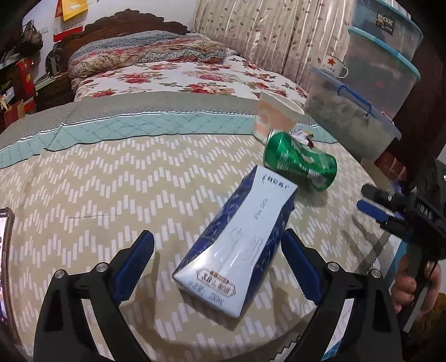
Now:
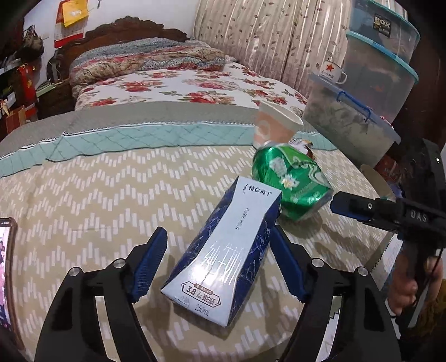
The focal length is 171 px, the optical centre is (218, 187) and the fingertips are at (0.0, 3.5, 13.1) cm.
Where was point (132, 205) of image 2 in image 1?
[131, 191]
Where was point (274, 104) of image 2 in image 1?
[275, 94]
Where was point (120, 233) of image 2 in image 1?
[117, 220]
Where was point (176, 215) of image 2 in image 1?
[175, 201]
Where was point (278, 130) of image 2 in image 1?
[279, 119]
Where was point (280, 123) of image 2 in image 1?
[281, 113]
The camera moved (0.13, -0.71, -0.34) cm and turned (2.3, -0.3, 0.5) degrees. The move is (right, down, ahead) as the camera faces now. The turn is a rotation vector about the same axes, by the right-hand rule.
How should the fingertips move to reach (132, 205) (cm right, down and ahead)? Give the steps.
Same point in image 1: (131, 191)
Lens distortion: small
Without the rotation = (131, 191) rotated by (-2.3, 0.3, -0.5) degrees = (132, 199)
Parallax in y = 199 − 205 = -6 px, too small to triangulate
Depth by eye ≈ 16.6 cm
Right of the camera ≈ -9.2 cm
Down from the camera ≈ 1.9 cm
Offset = (right, down, depth) − fingertips = (-9.2, 1.9, 16.6) − (0.0, 3.5, 13.1) = (-9.2, -1.6, 3.5) cm
Between the fingers? no
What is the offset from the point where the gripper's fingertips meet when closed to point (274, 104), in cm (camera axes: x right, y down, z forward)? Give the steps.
Same point in image 1: (275, 94)
Lens distortion: too large to triangulate
Depth by eye ≈ 26.8 cm
Right of the camera ≈ 10.0 cm
Down from the camera ≈ -14.7 cm
Offset = (right, down, depth) − fingertips = (10.0, -14.7, 26.8) − (0.0, 3.5, 13.1) = (10.0, -18.2, 13.7) cm
Between the fingers? no
